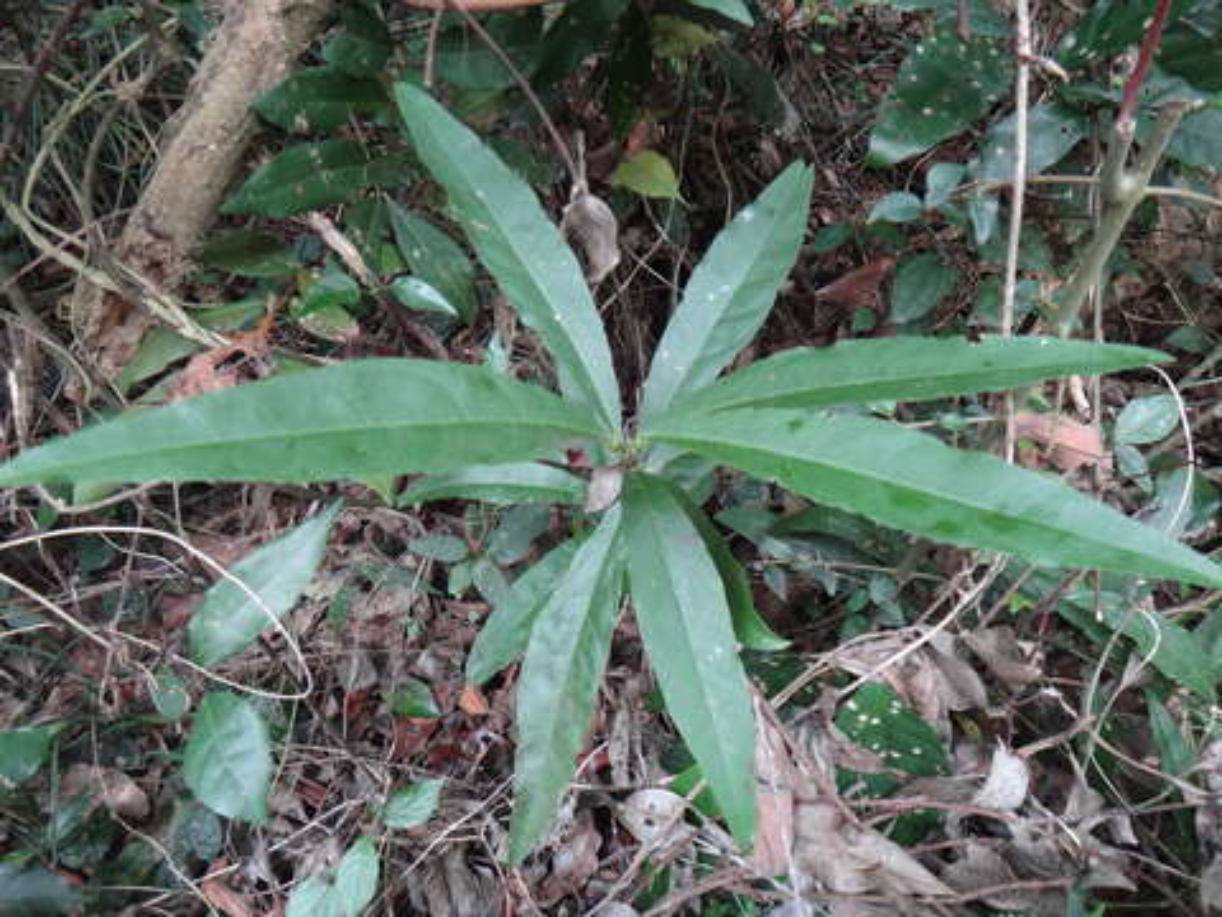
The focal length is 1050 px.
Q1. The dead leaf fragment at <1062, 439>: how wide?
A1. About 0.8 in.

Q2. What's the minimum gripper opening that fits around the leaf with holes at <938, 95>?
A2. About 1.5 in.

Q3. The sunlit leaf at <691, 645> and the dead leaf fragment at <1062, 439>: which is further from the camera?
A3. The dead leaf fragment.

